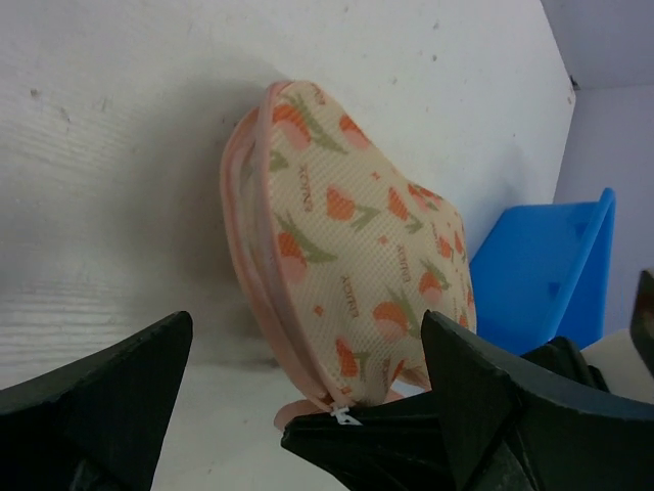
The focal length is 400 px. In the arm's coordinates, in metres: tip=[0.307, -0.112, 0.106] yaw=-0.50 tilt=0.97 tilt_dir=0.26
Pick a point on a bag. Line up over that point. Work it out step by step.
Bag: pixel (345, 250)
Going straight down, the gripper lands at: (279, 301)
Offset right in the image ≈ 0.049 m
Offset up in the image ≈ 0.012 m
Image right, in the arm's axes = (cos(yaw), sin(yaw)) = (cos(-0.50), sin(-0.50)) = (0.878, -0.479)
Image up, in the arm's axes = (-sin(yaw), cos(yaw)) = (0.479, 0.878)
Move = offset right × image right + offset up × image up = 0.049 × (0.878, -0.479) + 0.012 × (0.479, 0.878) = (0.049, -0.013) m
New position = tip + move = (0.307, -0.112) + (0.049, -0.013) = (0.356, -0.125) m
Length of the move = √(0.049² + (-0.013)²) = 0.051 m
Already lined up (within 0.02 m)? 0.051 ≥ 0.02, so no
